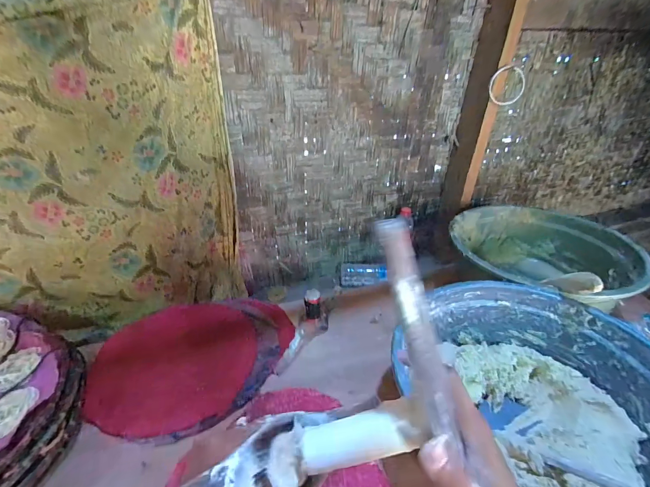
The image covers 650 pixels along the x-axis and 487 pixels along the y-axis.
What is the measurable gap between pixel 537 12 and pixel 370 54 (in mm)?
522

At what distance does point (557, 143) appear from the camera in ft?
3.88

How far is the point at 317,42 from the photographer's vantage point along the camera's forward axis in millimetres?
759

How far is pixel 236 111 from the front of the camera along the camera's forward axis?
785 mm

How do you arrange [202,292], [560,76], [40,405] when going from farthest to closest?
[560,76] > [202,292] > [40,405]

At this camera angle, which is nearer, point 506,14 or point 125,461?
point 125,461

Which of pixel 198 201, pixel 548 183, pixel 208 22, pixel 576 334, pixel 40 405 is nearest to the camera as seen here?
pixel 40 405

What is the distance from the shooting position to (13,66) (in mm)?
527

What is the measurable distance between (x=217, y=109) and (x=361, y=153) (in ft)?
1.38

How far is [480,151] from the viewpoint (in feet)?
3.16

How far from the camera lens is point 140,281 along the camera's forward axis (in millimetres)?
800

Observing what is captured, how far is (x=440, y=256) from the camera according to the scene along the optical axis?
119.4 cm

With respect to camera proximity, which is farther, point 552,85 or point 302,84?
point 552,85

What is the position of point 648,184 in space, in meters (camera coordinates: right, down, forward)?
(1.611, -0.292, 1.589)

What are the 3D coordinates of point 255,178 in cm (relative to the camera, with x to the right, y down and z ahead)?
(-19.4, -18.2, 89.0)

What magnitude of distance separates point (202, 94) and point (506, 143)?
0.97 metres

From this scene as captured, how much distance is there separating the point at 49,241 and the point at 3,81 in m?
0.30

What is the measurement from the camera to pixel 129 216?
70.4 centimetres

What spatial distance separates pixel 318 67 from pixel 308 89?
56mm

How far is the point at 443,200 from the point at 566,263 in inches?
15.88

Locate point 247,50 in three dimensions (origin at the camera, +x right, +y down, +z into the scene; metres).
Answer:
(-0.176, -0.439, 0.724)

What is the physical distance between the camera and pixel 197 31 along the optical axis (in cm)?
66.1

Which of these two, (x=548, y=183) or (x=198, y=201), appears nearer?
(x=198, y=201)
